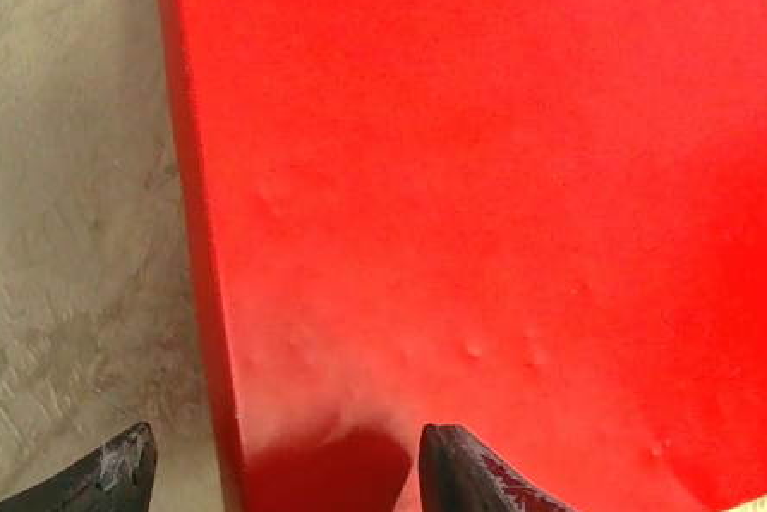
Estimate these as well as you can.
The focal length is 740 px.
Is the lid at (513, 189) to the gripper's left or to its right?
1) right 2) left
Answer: 1) right
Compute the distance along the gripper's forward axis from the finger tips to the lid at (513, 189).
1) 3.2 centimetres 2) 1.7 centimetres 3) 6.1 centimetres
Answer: 3) 6.1 centimetres
